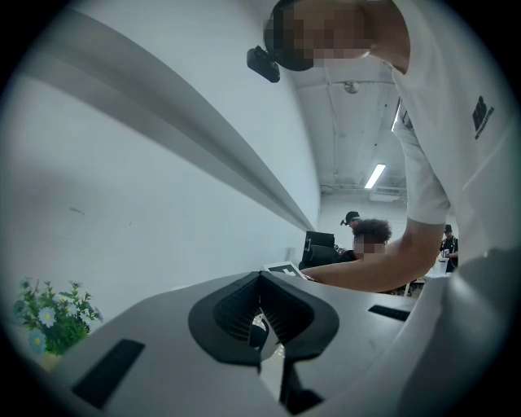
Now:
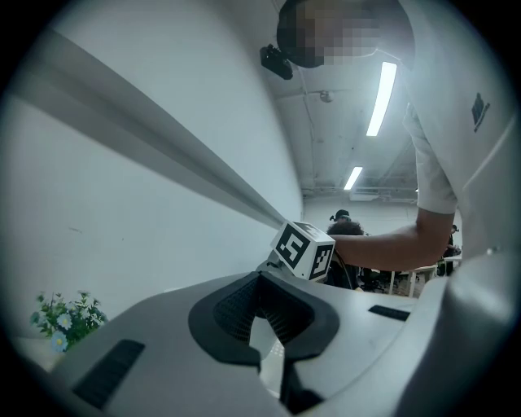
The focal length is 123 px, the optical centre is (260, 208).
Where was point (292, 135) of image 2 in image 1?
[313, 128]
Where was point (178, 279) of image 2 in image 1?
[191, 273]
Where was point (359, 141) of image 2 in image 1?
[383, 137]
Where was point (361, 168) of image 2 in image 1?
[383, 167]
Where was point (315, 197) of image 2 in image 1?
[333, 195]
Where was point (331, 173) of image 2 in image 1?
[352, 170]
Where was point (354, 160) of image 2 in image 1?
[377, 157]
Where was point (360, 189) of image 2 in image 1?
[381, 189]
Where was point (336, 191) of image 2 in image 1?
[356, 190]
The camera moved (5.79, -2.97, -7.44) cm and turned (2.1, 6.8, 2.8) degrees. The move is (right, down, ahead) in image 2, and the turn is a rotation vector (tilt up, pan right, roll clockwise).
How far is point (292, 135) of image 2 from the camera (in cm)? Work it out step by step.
Same point in image 1: (313, 128)
Lens distortion: too large to triangulate
Estimated depth ≈ 257.2 cm
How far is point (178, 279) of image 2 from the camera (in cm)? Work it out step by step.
Same point in image 1: (191, 273)
Lens distortion: too large to triangulate
Estimated depth ≈ 51.8 cm
